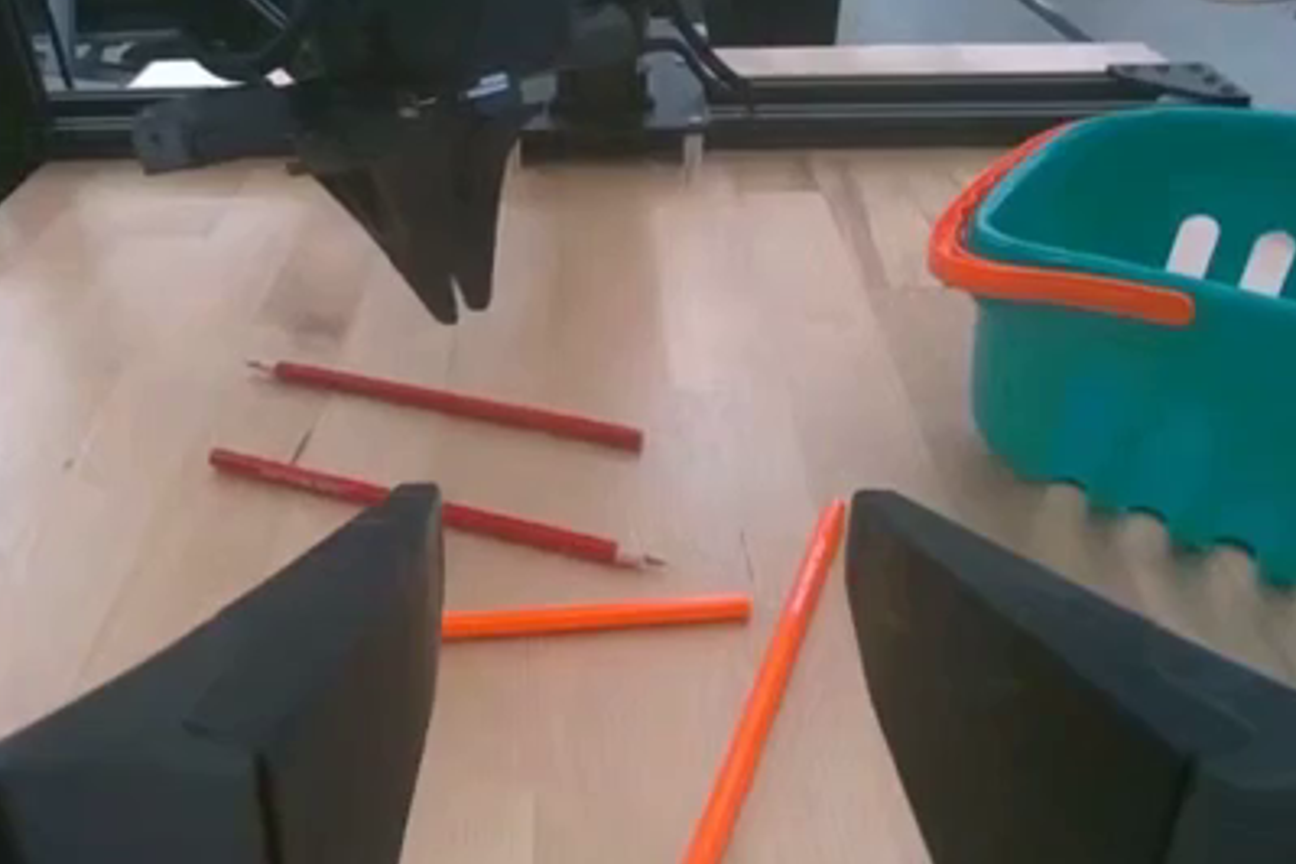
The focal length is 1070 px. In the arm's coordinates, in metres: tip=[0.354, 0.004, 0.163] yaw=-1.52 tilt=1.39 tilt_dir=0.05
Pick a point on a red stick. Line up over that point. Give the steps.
Red stick: pixel (498, 524)
Going straight down, the gripper lands: below the image
Error right in the image ≈ -0.032 m
Error up in the image ≈ 0.207 m
Image right, in the arm's axes = (cos(yaw), sin(yaw)) = (cos(-1.52), sin(-1.52)) = (0.051, -0.999)
Image up, in the arm's axes = (-sin(yaw), cos(yaw)) = (0.999, 0.051)
Move = error right * image right + error up * image up = -0.032 * (0.051, -0.999) + 0.207 * (0.999, 0.051) = (0.205, 0.043) m
Target = tip + move = (0.354, 0.004) + (0.205, 0.043) = (0.559, 0.047) m
Distance to move = sqrt(0.205^2 + 0.043^2) = 0.209 m
Lined up before the move (within 0.02 m)? 0.209 >= 0.02, so no
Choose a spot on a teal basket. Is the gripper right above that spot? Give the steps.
Teal basket: pixel (1213, 378)
Going straight down, the gripper lands: below the image
Error right in the image ≈ 0.177 m
Error up in the image ≈ 0.175 m
Image right, in the arm's axes = (cos(yaw), sin(yaw)) = (cos(-1.52), sin(-1.52)) = (0.051, -0.999)
Image up, in the arm's axes = (-sin(yaw), cos(yaw)) = (0.999, 0.051)
Move = error right * image right + error up * image up = 0.177 * (0.051, -0.999) + 0.175 * (0.999, 0.051) = (0.184, -0.168) m
Target = tip + move = (0.354, 0.004) + (0.184, -0.168) = (0.538, -0.164) m
Distance to move = sqrt(0.184^2 + (-0.168)^2) = 0.249 m
Lined up (within 0.02 m)? 0.249 >= 0.02, so no
